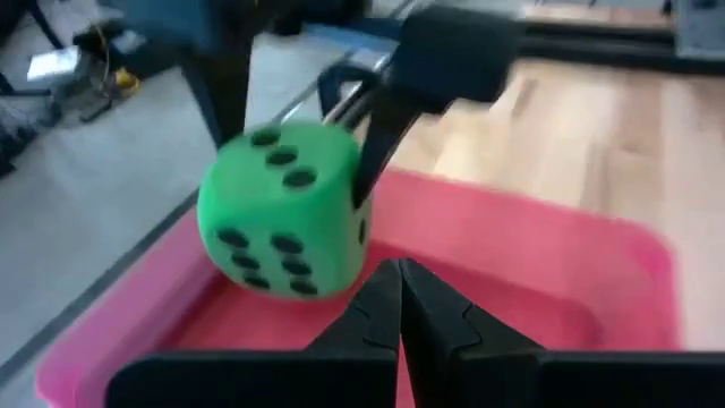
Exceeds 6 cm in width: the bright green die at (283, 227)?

Yes

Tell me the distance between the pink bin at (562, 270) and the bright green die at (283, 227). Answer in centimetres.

They're about 18.4 cm apart.

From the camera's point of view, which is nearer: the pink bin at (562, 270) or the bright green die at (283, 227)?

The bright green die is nearer the lens.

